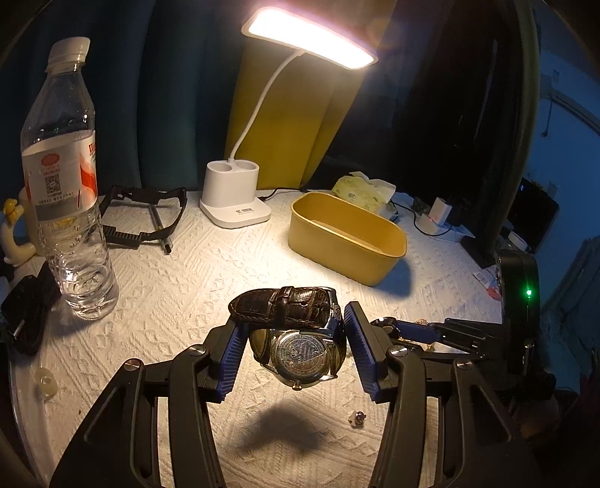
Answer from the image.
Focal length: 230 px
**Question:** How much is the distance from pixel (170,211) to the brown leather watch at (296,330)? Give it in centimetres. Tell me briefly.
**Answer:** Just about 31.0 cm.

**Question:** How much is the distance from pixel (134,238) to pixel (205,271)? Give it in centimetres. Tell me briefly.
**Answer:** Just about 10.1 cm.

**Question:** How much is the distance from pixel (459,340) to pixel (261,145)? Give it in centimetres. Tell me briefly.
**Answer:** Just about 41.6 cm.

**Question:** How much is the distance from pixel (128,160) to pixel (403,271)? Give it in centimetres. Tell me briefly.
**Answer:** Just about 48.0 cm.

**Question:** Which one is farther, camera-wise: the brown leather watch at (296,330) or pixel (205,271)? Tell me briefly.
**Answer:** Pixel (205,271).

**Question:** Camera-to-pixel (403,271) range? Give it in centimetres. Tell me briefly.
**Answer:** Roughly 33.8 cm.

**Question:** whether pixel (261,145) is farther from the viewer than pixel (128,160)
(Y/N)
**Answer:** Y

